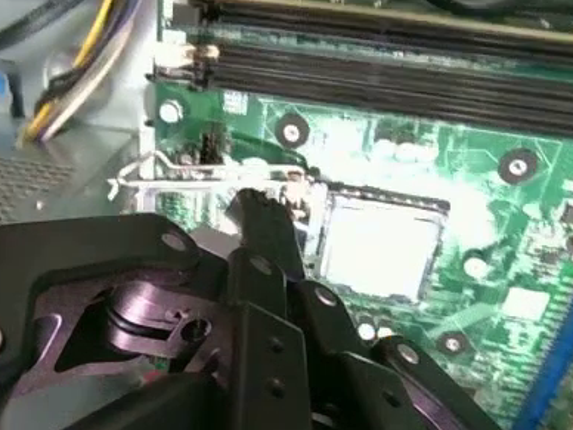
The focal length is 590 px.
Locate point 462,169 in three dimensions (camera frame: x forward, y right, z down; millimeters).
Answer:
(209, 59, -15)

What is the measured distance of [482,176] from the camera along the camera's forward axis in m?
0.21

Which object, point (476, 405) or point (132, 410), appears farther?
point (476, 405)

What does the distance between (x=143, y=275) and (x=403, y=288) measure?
0.14 meters

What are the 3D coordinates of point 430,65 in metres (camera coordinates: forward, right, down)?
(0.192, 0.044, -0.046)

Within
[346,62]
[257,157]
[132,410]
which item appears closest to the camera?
[132,410]

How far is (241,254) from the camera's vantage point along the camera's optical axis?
12.4 cm

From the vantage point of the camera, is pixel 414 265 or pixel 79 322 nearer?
pixel 79 322

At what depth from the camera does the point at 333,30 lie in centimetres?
18.8

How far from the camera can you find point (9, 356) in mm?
66

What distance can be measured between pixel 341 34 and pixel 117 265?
0.12 meters

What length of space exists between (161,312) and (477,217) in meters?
0.14

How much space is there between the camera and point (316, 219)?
0.22 m

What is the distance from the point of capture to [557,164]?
0.20 m

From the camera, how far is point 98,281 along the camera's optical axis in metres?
0.09

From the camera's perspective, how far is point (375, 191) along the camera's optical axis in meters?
0.21

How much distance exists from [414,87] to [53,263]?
0.458 ft

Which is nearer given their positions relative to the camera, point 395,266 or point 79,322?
point 79,322

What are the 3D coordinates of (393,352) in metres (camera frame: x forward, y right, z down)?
(0.121, 0.022, 0.028)

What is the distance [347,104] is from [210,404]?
13.6 centimetres

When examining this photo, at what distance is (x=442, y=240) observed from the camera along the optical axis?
0.22m

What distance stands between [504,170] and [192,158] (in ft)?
0.35

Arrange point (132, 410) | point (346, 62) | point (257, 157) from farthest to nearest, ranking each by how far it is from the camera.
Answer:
point (257, 157) → point (346, 62) → point (132, 410)
